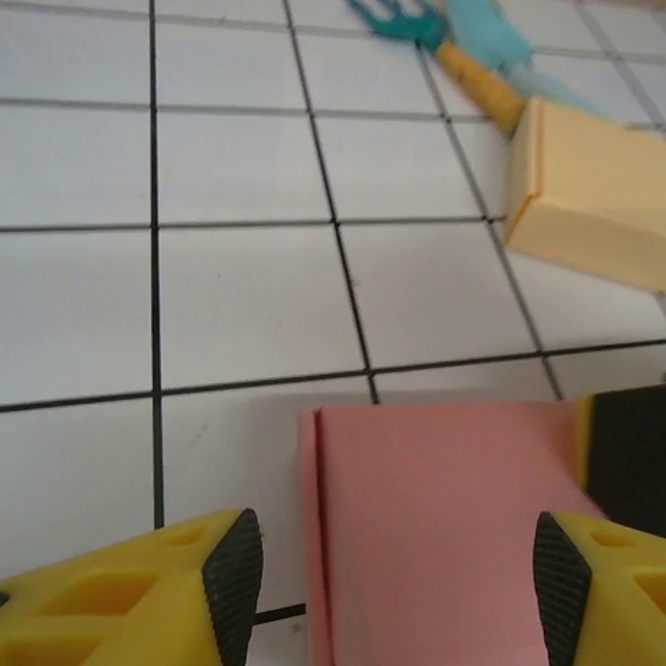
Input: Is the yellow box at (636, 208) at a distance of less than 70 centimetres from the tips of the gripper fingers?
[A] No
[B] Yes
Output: [B] Yes
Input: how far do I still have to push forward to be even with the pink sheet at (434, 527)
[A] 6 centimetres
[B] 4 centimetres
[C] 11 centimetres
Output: [A] 6 centimetres
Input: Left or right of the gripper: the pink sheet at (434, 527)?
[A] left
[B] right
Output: [B] right
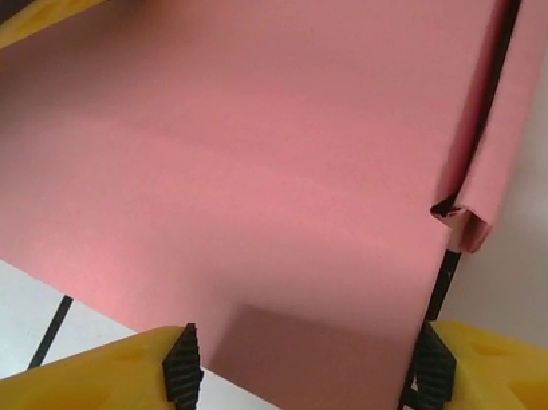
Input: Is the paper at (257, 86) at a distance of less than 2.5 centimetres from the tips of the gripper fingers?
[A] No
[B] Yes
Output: [A] No
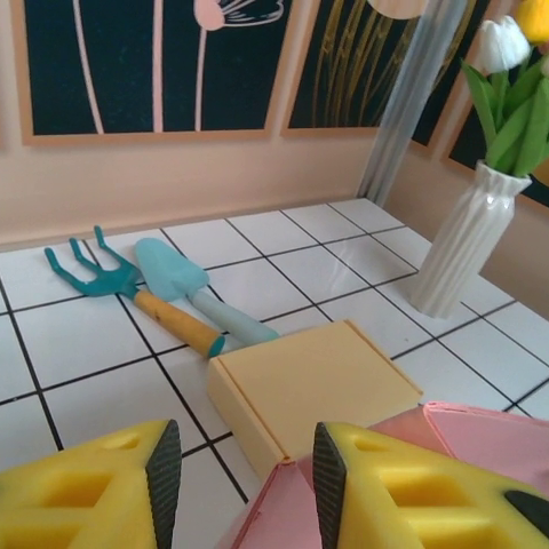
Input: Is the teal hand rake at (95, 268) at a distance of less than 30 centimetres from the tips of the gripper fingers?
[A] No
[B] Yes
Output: [A] No
